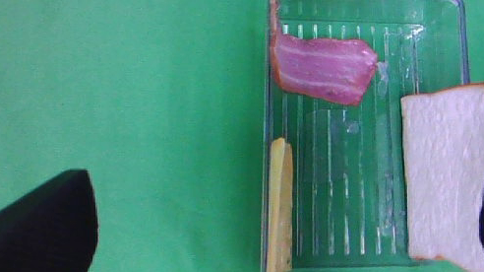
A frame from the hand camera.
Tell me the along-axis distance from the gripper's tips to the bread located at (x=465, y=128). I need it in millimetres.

Approximately 148 millimetres.

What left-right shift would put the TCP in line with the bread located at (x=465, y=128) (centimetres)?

10.4 centimetres right.

